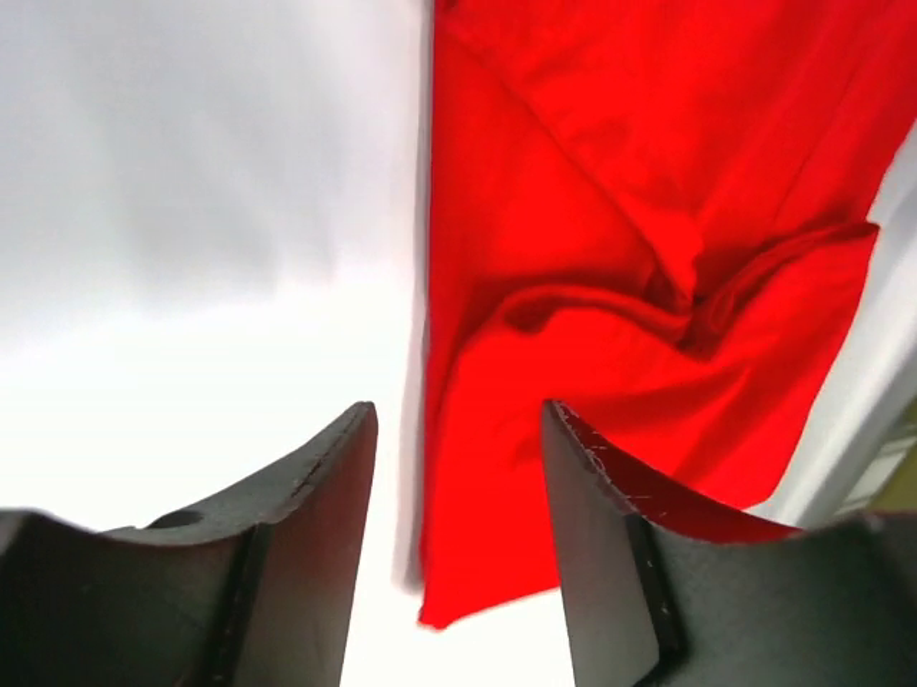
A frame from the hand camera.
aligned with the cloth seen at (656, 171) within 0.05m? (yes/no)
Answer:
No
Along the gripper's pointing direction, how far is the fingertip plane from the cloth?
Answer:
About 0.098m
